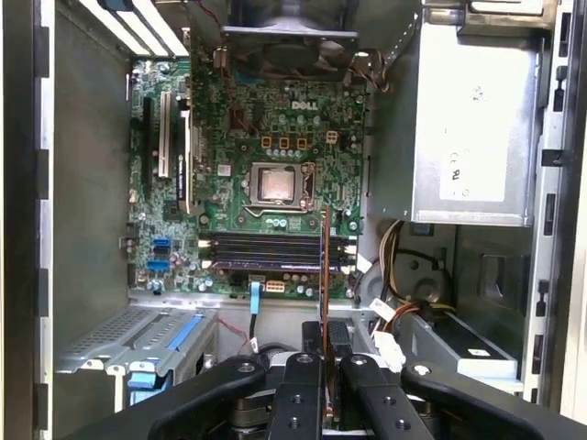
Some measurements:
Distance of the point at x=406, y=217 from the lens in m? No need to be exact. 0.25 m
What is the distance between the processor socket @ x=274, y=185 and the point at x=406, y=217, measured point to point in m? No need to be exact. 0.16 m
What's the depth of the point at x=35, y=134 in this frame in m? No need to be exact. 0.23 m
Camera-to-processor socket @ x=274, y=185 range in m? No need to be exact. 0.38 m
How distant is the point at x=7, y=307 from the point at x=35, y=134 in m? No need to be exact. 0.11 m
